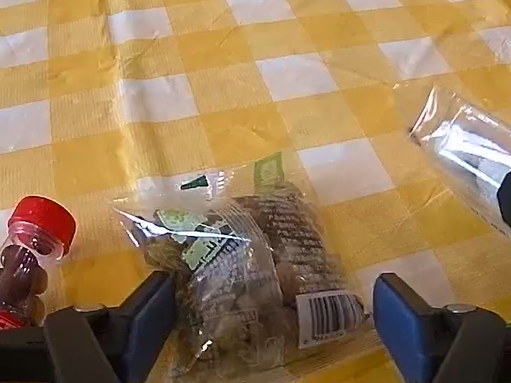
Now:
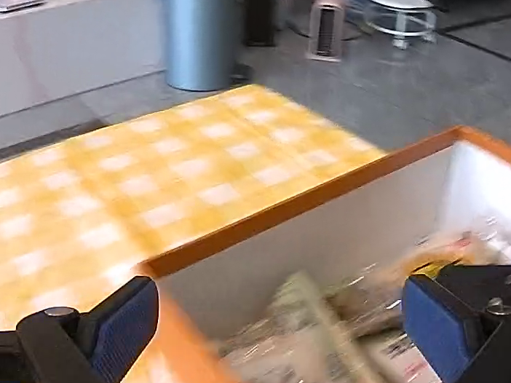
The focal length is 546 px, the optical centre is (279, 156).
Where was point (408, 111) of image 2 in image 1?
out of view
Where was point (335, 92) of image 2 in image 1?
out of view
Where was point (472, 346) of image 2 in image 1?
on the gripper
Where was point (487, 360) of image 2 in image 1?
on the gripper
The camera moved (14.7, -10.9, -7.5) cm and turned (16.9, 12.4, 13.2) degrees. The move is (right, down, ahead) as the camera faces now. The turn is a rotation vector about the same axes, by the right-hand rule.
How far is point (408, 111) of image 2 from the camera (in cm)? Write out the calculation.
In image 1: out of view, so can't triangulate
Depth by eye ~ 161.5 cm
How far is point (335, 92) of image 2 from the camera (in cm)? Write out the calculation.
In image 1: out of view, so can't triangulate
Depth by eye ~ 170.5 cm
